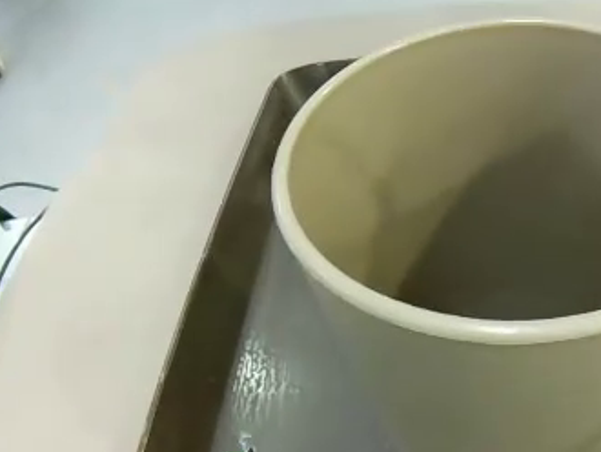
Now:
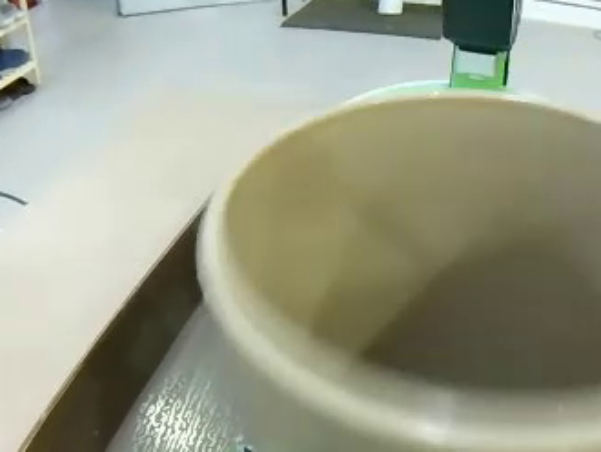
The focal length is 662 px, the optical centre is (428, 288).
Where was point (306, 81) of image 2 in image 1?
out of view
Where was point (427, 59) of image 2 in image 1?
out of view
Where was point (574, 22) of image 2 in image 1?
out of view
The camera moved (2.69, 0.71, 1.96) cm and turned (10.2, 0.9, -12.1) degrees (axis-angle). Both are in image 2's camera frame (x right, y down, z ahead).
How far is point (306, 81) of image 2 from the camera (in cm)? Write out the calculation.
Match in image 1: out of view, so can't triangulate
Depth by eye ~ 268.4 cm
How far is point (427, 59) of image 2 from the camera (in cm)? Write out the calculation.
Match in image 1: out of view, so can't triangulate
Depth by eye ~ 293.1 cm
